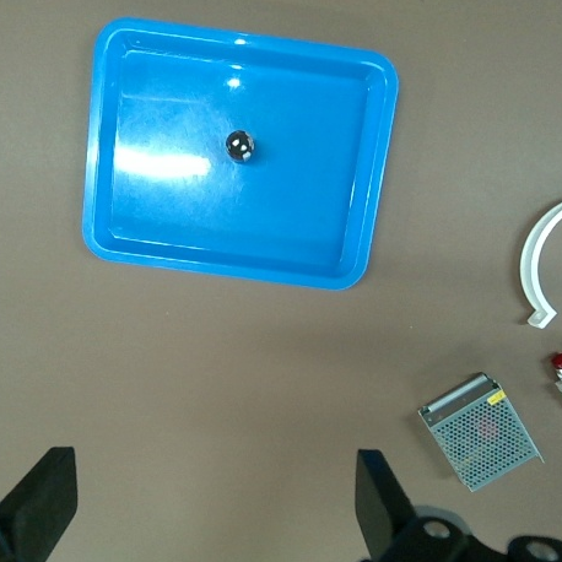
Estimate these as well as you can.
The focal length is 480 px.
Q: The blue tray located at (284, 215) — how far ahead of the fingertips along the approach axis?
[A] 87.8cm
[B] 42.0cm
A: B
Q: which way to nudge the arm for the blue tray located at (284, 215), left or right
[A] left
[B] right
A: B
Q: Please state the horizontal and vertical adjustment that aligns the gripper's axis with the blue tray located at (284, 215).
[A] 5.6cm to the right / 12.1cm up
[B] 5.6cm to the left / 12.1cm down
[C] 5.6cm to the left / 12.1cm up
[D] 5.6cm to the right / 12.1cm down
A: A
